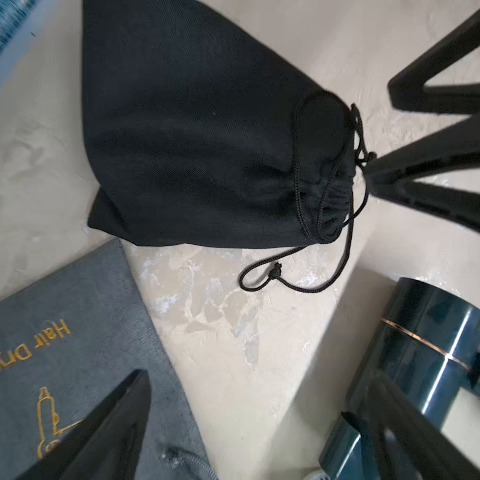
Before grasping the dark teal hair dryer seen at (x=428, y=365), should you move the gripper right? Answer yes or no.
Yes.
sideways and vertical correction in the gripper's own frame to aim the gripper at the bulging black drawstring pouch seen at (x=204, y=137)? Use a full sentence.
Aligning the claw with the bulging black drawstring pouch seen at (x=204, y=137) in the gripper frame takes 3.7 centimeters left and 6.0 centimeters up.
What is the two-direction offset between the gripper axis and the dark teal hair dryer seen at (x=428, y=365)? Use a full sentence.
To center the dark teal hair dryer seen at (x=428, y=365) on the tool axis, the gripper moves 12.2 centimeters right and 7.9 centimeters down.
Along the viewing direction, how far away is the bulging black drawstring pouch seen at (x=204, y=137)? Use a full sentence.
By my estimate, the bulging black drawstring pouch seen at (x=204, y=137) is 18.3 centimeters from the camera.
